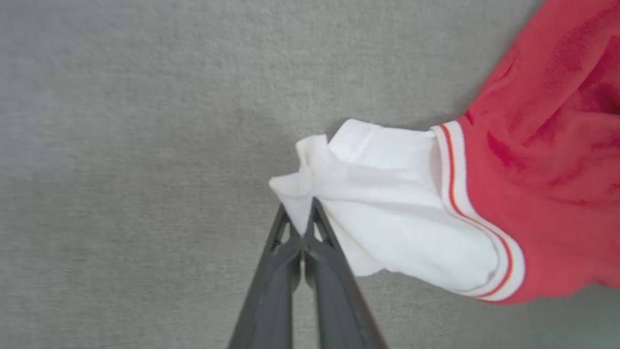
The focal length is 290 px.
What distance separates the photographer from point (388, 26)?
172 millimetres

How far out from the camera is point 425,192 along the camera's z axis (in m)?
0.159

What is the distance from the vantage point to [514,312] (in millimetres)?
192

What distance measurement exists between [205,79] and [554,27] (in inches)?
9.09

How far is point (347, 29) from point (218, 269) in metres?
0.157

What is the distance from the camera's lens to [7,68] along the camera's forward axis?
0.140 metres

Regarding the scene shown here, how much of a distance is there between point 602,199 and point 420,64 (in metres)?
0.151

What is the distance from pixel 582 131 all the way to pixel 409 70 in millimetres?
119

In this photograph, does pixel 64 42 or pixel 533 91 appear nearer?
pixel 64 42

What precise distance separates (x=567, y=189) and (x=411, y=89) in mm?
120

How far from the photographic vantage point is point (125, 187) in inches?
5.71

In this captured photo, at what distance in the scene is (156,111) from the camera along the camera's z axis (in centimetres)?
14.9

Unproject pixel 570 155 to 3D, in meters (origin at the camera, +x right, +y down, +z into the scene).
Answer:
(0.166, -0.012, 0.179)

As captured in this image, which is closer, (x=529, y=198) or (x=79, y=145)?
(x=79, y=145)

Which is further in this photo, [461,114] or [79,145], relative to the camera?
[461,114]

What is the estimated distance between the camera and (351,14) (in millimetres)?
168

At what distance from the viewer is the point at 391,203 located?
0.149m

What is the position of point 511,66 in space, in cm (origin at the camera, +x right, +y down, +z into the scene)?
(13.0, -7.0, 17.9)

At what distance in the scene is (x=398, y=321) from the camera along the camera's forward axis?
0.580 ft

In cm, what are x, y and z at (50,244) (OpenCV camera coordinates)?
(-13.2, 3.6, 13.9)

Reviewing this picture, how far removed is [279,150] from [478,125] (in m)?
0.120
